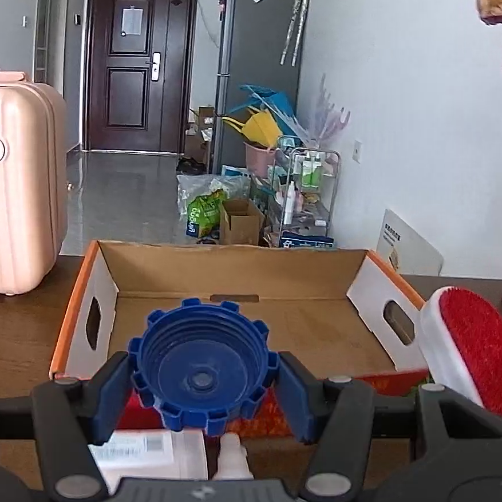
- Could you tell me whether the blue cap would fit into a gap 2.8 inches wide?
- Yes
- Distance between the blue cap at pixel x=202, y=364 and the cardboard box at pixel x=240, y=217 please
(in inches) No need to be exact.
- 82 inches or so.
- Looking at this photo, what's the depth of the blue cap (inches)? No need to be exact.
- Estimated at 6 inches.
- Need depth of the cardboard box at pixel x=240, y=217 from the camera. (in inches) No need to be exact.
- The depth is 87 inches.
